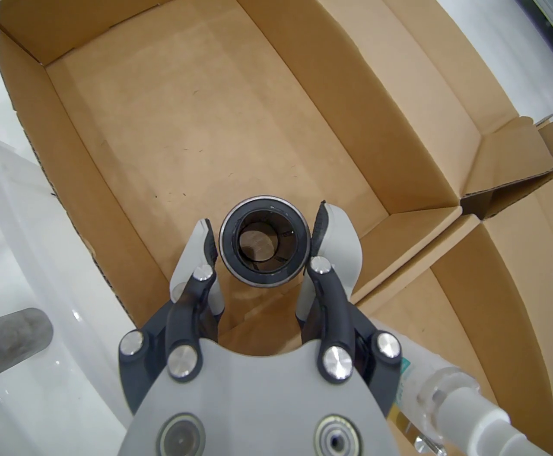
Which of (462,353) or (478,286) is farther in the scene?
(462,353)

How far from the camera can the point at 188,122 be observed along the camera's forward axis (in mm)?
188

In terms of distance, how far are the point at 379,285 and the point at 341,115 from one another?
0.143 m

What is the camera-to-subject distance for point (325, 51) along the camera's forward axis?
0.158m

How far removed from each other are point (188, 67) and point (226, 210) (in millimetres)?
143

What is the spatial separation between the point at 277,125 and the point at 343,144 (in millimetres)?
66

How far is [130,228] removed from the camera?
0.547ft

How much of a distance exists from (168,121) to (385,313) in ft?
0.873

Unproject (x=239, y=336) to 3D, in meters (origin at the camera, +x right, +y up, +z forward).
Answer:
(-0.019, -0.088, 0.153)

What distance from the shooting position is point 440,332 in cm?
19.0

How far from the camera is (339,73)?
159 mm

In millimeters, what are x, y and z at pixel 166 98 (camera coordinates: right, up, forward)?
(-91, 110, 188)

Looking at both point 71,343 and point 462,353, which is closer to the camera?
point 71,343

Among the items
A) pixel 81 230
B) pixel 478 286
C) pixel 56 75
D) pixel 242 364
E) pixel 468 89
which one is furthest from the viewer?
pixel 468 89

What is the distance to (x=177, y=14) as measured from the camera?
198 mm

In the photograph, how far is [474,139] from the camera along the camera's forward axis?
0.699 feet

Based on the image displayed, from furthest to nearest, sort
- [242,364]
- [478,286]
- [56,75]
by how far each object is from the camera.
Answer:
[56,75] > [478,286] > [242,364]

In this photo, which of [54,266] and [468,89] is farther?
[468,89]

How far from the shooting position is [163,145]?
0.603 feet

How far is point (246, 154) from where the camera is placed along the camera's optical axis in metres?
0.189

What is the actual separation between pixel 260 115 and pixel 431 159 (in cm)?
14.5

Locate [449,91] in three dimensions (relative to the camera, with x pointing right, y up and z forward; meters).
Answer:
(0.230, 0.157, 0.236)

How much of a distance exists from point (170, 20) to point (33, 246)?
0.248m
